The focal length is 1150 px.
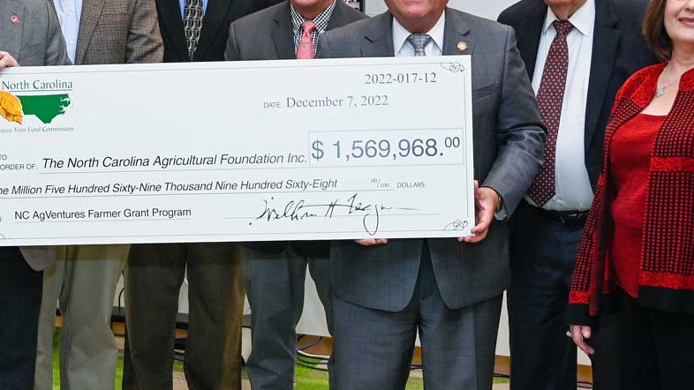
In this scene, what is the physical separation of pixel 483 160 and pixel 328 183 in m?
0.40

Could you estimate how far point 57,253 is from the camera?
11.0ft

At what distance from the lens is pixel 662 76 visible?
2.70 meters

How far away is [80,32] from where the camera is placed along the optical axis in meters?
3.26

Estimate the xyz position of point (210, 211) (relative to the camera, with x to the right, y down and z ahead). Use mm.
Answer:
(-336, 40, 2808)

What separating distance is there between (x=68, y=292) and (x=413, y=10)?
1.36 m

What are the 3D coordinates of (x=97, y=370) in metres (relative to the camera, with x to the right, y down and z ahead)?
(-0.75, 0.53, 3.42)

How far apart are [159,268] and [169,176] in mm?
983

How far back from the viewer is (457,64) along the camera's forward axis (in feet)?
9.08

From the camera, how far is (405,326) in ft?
9.56

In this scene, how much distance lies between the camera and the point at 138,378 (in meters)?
3.82

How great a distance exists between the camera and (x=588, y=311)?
2767 mm

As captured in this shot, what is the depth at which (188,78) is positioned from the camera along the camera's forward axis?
2.81m

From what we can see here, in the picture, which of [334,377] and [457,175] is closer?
[457,175]

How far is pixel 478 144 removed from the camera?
114 inches

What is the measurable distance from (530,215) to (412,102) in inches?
27.0

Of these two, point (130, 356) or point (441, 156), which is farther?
point (130, 356)

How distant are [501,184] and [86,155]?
1.02 meters

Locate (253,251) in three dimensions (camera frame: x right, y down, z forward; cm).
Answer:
(-28, 17, 350)

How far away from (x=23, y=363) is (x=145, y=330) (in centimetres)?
82
